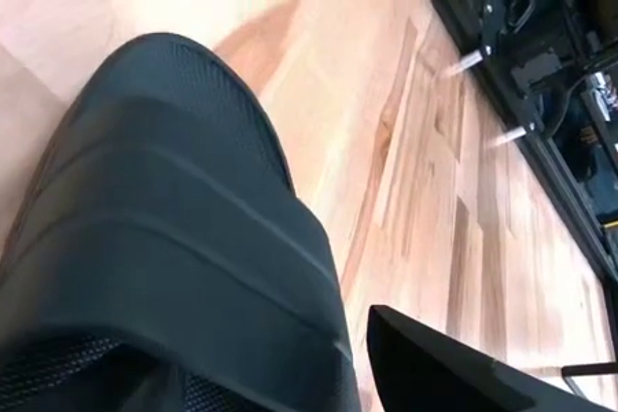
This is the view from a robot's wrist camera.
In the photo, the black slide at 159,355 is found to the left of the gripper.
